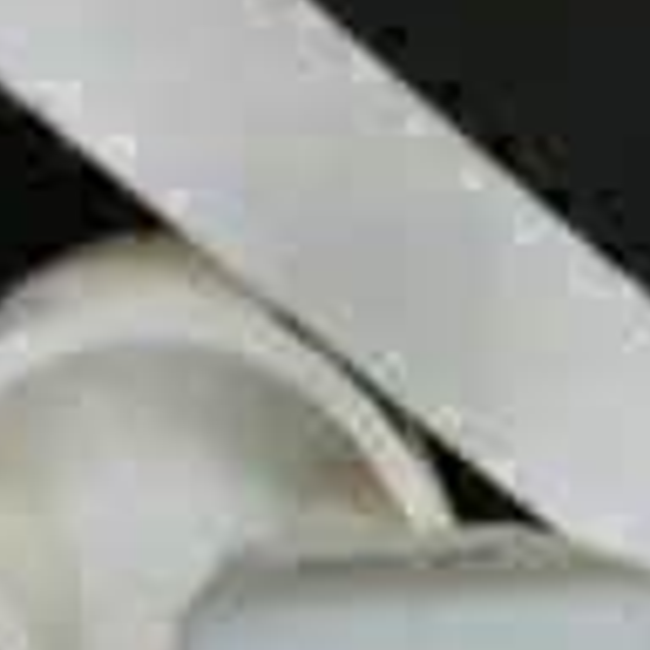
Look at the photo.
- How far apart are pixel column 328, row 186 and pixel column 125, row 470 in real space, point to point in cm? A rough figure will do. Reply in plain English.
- A straight line from pixel column 328, row 186 to pixel column 125, row 470 would be 4 cm long.
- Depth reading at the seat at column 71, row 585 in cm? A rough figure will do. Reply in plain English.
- The seat at column 71, row 585 is at a depth of 15 cm.
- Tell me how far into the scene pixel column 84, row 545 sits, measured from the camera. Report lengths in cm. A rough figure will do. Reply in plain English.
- The distance from the camera to pixel column 84, row 545 is 15 cm.
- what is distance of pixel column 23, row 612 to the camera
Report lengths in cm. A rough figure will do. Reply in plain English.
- The picture puts pixel column 23, row 612 at a depth of 13 cm.
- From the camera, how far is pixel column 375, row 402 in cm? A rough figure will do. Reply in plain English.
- From the viewpoint of this photo, pixel column 375, row 402 is 13 cm away.
